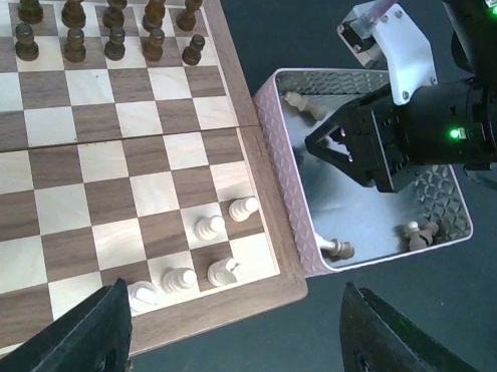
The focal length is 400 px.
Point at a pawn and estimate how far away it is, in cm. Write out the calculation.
Position in the image: (191, 54)
Edges: (187, 63), (201, 36)
Span in pixels = sqrt((201 - 187)^2 + (63 - 36)^2) = 30 px
True span ≈ 2.6 cm
Distance = focal length * true span / span in pixels = 400 * 2.6 / 30 = 34.7 cm
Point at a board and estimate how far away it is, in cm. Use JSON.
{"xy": [66, 178], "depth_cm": 26.1}
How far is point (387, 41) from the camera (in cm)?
26.3
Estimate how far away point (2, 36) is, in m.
0.277
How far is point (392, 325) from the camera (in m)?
0.070
